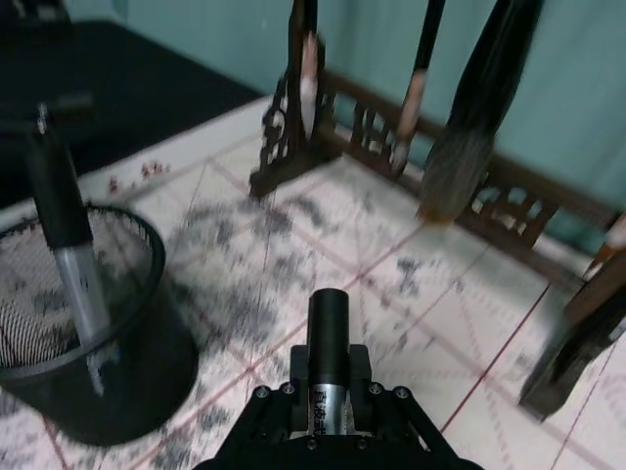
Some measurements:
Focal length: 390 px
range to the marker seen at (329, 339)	152 millimetres
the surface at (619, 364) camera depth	236 millimetres
